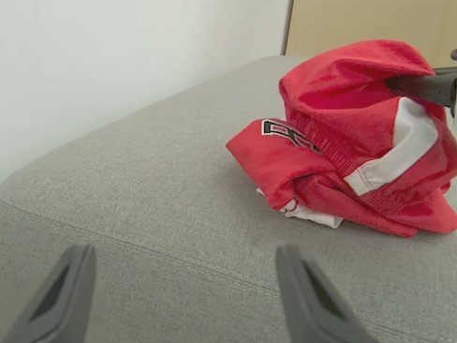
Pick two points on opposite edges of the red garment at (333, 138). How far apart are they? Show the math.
Physical size ≈ 19.2 cm
Opposite edges: (233, 138), (453, 138)
Size in pixels = 453 − 233 = 220 px
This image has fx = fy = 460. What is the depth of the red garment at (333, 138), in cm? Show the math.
Depth = focal length × physical size ÷ size in pixels = 460 × 19.2 ÷ 220 = 40.1 cm
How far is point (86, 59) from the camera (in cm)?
85.0
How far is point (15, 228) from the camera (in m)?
0.48
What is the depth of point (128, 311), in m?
0.43
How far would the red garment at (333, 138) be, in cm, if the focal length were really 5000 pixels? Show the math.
Depth = focal length × physical size ÷ size in pixels = 5000 × 19.2 ÷ 220 = 436.4 cm
